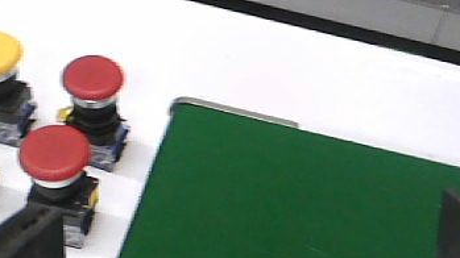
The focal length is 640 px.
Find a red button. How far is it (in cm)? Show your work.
Pixel: (92, 78)
Edge pixels: (62, 77), (123, 77)
Apparent span = 123 − 62 = 61 px
Physical span ≈ 3.6 cm
Depth = focal length × physical span ÷ apparent span = 640 × 3.6 ÷ 61 = 37.8 cm
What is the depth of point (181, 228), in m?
0.337
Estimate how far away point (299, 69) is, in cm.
53.6
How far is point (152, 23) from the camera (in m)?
0.554
